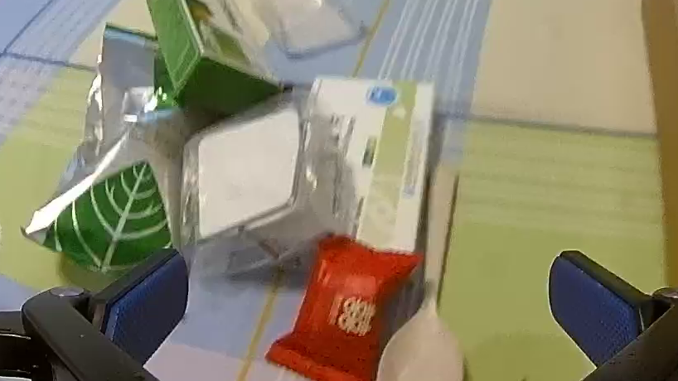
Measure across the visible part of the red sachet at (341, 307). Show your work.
Actual span ~ 3.8 cm
Opposite edges: (305, 292), (390, 329)
Span in pixels = sqrt((390 - 305)**2 + (329 - 292)**2) = 93 px
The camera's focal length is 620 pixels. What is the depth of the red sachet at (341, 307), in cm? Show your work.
Distance = focal length * actual span / span in pixels = 620 * 3.8 / 93 = 25.3 cm
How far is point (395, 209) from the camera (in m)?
0.286
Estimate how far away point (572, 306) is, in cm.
11.8
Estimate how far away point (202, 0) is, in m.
0.384
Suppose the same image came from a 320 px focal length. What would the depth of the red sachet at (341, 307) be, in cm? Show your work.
Distance = focal length * actual span / span in pixels = 320 * 3.8 / 93 = 13.1 cm
